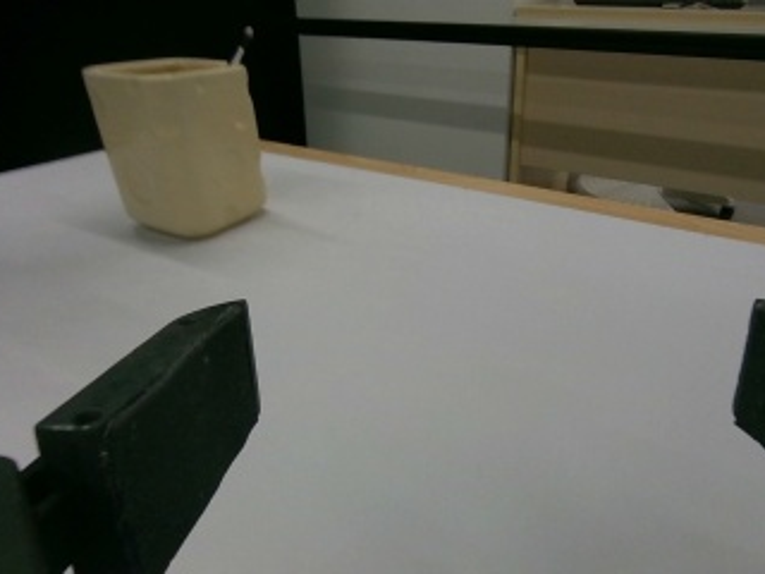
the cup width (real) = 10.2 cm
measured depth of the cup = 31.9 cm
